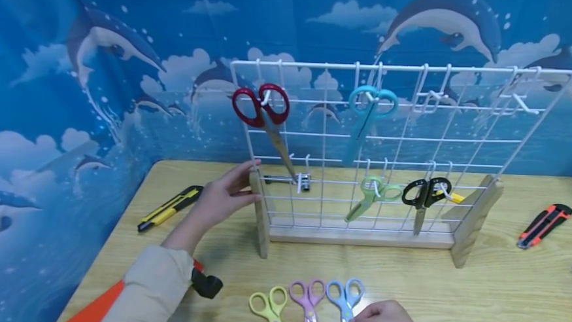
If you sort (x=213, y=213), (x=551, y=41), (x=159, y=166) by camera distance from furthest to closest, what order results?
(x=159, y=166)
(x=551, y=41)
(x=213, y=213)

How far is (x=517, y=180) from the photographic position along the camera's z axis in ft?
2.26

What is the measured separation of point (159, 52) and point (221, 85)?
121 millimetres

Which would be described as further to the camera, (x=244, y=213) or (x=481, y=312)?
(x=244, y=213)

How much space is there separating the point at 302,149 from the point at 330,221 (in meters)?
0.22

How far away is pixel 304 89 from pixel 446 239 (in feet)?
1.33

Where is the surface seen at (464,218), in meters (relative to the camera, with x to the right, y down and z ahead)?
(0.307, 0.109, 0.502)

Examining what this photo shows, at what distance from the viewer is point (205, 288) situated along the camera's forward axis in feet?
1.35

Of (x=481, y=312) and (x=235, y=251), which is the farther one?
(x=235, y=251)

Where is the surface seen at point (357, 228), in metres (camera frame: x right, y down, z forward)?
(0.133, 0.139, 0.562)

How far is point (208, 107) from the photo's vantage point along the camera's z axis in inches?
26.23

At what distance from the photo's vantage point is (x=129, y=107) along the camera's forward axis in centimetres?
69.5

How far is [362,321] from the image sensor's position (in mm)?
434

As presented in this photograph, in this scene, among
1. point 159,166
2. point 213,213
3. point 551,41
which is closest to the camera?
point 213,213

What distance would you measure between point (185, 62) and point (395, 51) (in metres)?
0.38

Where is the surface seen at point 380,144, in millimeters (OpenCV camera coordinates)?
(207, -40, 668)

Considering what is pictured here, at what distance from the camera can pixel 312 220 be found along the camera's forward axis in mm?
570

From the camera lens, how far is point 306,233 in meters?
0.57

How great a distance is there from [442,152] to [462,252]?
262 mm

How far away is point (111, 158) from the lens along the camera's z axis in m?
0.62

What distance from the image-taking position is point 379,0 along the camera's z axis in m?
0.48

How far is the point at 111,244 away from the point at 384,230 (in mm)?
521
